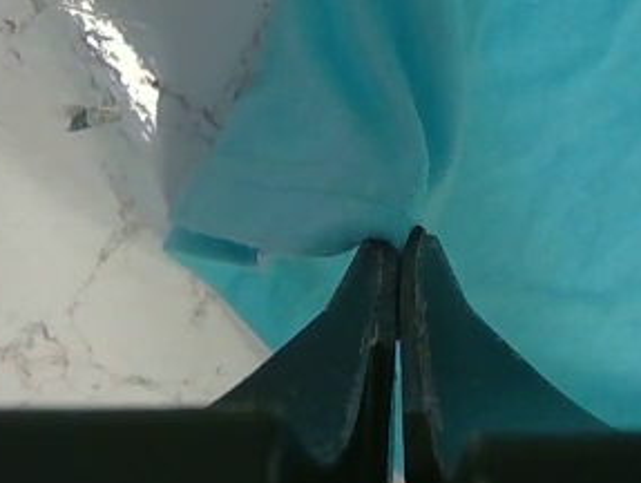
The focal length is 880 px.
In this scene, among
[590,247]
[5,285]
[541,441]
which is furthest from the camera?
[590,247]

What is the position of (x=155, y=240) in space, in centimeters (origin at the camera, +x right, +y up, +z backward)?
(-4.5, 0.1, -24.9)

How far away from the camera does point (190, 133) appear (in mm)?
233

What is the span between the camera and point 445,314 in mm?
104

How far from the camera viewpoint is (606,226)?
0.28m

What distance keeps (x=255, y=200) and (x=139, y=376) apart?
0.08 m

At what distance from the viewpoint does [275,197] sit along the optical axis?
0.23 meters

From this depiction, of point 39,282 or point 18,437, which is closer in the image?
point 18,437

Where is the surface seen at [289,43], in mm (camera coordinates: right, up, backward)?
(-8, 49, -215)

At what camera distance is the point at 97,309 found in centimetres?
25.8

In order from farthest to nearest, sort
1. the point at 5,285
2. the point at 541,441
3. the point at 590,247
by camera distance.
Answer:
the point at 590,247, the point at 5,285, the point at 541,441

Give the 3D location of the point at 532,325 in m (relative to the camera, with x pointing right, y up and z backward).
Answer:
(0.073, -0.028, -0.299)

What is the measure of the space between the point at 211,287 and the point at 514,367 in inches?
7.13

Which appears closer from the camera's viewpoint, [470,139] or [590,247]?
[470,139]

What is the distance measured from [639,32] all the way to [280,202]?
11.5cm

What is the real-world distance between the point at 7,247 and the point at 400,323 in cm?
16.5

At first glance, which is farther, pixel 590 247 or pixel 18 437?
pixel 590 247

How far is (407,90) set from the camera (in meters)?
0.21

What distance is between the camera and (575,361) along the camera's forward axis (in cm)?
31.3

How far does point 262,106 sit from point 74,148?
0.05 metres

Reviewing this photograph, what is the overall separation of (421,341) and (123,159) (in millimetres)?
155

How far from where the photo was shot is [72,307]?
0.26 m

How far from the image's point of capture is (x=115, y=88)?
0.730ft
